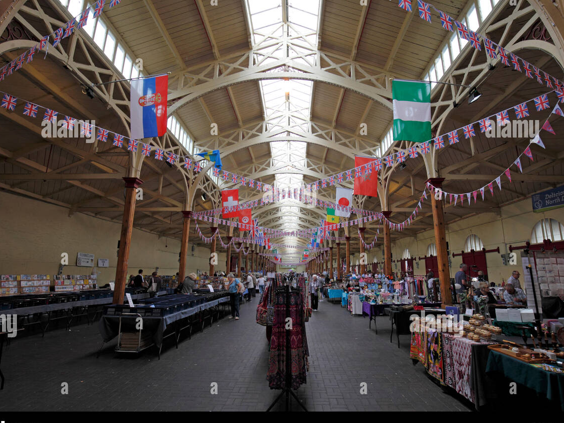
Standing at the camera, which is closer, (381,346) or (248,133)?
(381,346)

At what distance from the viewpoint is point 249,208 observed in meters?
20.3

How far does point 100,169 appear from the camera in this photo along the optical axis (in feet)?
49.6

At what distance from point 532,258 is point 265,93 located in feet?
51.3

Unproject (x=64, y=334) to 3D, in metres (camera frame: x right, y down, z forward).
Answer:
(-6.74, 3.82, 8.75)

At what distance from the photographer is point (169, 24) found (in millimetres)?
10861

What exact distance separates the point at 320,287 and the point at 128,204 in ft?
53.3

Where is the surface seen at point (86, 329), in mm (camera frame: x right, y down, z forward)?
(-6736, 4078, 9758)

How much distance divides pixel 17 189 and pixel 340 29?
16.1 metres

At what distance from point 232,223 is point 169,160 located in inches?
428

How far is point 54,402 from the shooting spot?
13.0 ft

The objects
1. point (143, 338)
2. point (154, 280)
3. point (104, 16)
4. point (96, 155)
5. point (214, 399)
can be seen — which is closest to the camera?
point (214, 399)

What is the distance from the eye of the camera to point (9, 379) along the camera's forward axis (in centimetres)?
485

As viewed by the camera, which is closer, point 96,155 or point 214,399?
point 214,399

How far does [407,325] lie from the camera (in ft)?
24.7

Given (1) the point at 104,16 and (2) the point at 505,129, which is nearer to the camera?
(2) the point at 505,129

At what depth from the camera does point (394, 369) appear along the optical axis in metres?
5.31

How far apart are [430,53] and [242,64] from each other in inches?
327

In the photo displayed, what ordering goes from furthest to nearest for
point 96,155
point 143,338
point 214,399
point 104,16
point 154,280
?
1. point 154,280
2. point 96,155
3. point 104,16
4. point 143,338
5. point 214,399

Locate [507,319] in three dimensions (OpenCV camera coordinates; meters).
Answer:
(4.47, 2.13, 5.35)

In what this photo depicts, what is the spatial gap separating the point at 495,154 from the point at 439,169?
277 cm

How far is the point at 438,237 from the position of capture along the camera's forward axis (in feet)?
34.6

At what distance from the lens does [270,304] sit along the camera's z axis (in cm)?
564
